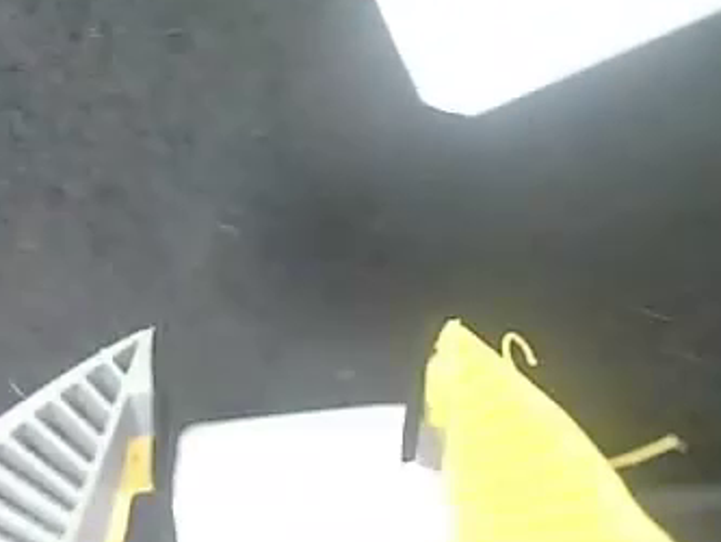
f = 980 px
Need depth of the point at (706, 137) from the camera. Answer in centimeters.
14.1 centimeters
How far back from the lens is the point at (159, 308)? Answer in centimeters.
16.3 centimeters
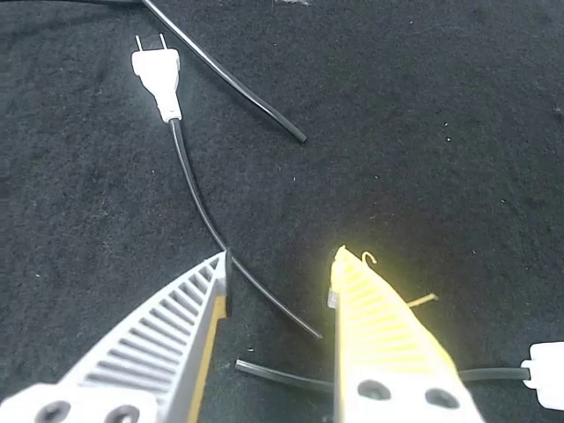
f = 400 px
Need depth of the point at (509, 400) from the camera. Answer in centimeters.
17.5 centimeters
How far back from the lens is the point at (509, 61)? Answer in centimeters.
26.1 centimeters
